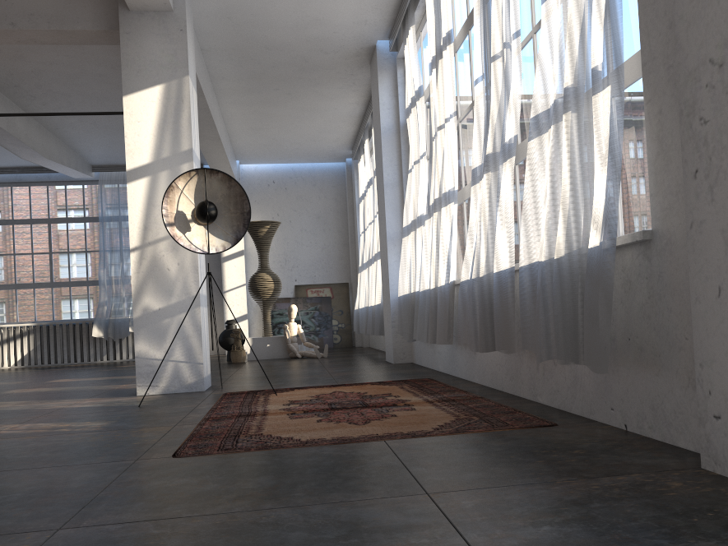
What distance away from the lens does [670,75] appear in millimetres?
2731

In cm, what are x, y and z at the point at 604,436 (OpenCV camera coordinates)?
(104, 71, 308)

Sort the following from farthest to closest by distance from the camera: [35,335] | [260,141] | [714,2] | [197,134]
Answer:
[35,335] → [260,141] → [197,134] → [714,2]

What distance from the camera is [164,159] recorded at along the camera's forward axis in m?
6.76

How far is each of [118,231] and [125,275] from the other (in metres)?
0.93

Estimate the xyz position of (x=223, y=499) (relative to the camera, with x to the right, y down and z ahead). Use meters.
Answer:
(-0.46, 0.74, 2.39)

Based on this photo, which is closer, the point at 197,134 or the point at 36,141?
the point at 197,134

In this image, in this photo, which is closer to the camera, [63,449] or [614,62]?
[614,62]

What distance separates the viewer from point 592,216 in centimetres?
311

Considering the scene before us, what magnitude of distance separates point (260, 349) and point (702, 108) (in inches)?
407

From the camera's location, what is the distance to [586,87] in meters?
3.34

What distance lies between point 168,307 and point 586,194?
4420 millimetres

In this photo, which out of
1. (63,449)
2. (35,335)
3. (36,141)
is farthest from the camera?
(35,335)

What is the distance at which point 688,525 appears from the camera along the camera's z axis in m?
1.77

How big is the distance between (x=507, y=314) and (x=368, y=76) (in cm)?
679

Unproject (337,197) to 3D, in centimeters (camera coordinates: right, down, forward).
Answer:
(-56, -162, 1590)

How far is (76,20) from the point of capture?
6.93 m

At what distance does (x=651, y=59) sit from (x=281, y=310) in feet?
42.7

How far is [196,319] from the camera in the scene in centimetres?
668

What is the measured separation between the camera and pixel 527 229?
3857 mm

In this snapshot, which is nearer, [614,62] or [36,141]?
[614,62]

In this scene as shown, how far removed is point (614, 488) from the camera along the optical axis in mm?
2174

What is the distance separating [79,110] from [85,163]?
3481mm
